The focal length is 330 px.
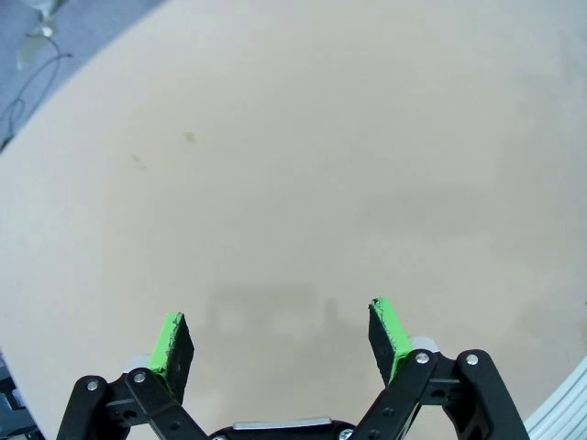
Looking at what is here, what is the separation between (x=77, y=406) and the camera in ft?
0.238

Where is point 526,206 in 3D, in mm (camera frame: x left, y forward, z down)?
(-215, 255, -17)

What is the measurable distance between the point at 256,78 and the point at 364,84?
4.02 inches

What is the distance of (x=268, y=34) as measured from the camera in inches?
11.85

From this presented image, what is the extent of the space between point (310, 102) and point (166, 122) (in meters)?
0.140

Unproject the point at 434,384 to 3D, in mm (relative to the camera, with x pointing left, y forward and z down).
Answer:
(-45, 91, 51)

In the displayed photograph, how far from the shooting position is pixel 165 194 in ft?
0.947

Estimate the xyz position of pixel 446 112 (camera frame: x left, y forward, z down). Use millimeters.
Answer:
(-142, 274, -104)

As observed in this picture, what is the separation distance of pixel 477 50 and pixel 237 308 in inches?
13.84

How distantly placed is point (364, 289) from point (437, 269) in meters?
0.064

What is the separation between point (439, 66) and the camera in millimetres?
281

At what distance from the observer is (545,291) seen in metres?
0.241

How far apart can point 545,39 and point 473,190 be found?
0.254m

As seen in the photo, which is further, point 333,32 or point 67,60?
point 67,60

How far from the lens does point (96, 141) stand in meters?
0.305

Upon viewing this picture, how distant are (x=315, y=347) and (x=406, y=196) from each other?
146mm

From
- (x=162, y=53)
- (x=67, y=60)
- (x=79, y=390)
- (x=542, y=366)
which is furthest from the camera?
(x=67, y=60)

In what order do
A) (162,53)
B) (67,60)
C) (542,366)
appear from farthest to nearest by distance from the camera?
(67,60) → (162,53) → (542,366)

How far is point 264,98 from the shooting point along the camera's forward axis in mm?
291

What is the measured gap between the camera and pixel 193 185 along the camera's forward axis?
287 millimetres

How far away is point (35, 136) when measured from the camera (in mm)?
318

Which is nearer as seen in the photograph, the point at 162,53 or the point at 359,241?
the point at 359,241
